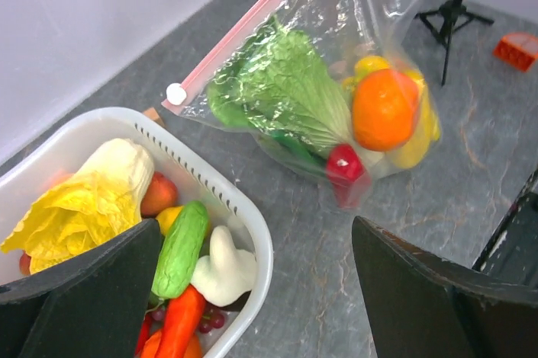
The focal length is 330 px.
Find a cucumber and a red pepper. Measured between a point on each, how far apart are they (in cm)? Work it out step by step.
Cucumber: pixel (183, 240), depth: about 37.2 cm
Red pepper: pixel (185, 308), depth: about 36.5 cm
Gap across the image: about 7.6 cm
Depth gap = 37.2 - 36.5 = 0.7 cm
Distance = sqrt(gap across the image^2 + depth gap^2) = sqrt(7.6^2 + 0.7^2) = 7.6 cm
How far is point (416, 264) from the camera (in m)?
0.091
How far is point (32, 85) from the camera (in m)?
0.592
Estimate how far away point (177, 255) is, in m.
0.363
